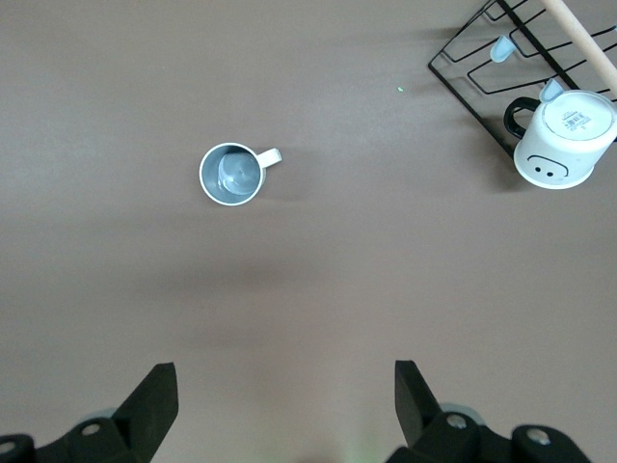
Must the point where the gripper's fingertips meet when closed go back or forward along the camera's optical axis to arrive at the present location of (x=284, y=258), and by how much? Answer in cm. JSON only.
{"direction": "forward", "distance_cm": 44.5}

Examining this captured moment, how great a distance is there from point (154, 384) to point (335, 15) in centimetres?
55.1

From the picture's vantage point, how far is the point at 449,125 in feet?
1.84

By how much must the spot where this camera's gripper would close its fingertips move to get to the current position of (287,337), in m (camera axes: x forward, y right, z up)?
(0.473, -0.029, -0.118)

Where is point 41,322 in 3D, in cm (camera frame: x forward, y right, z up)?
(63.7, -46.4, -15.5)

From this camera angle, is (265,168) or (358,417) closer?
(265,168)

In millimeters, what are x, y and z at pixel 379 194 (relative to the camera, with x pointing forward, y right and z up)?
(585, 107, 61)

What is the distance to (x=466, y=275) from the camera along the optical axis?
60.9cm

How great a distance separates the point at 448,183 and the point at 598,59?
0.23 m

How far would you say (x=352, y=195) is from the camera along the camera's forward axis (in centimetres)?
58.6

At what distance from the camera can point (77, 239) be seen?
606 millimetres

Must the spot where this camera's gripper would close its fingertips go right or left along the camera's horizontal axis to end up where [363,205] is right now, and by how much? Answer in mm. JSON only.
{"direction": "right", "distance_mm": 94}

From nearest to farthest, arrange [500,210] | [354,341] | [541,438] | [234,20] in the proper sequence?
[541,438]
[234,20]
[500,210]
[354,341]

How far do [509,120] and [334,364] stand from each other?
0.47 m

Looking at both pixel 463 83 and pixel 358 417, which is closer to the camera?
pixel 463 83

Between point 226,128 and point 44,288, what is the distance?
0.41 meters

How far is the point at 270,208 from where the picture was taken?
0.59m

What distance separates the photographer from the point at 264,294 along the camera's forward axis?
0.62 meters

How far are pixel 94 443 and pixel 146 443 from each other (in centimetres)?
2.8

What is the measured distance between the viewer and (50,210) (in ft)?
1.95

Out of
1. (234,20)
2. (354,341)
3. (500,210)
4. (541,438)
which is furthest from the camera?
(354,341)

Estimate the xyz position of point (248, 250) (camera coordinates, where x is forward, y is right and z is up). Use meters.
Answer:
(0.607, -0.102, -0.028)

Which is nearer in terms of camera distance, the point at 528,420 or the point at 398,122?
the point at 398,122

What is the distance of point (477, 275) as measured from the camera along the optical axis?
609 millimetres

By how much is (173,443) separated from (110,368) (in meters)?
0.18

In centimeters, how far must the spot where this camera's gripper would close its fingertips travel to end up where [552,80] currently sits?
43.4

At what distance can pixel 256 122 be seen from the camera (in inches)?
22.22
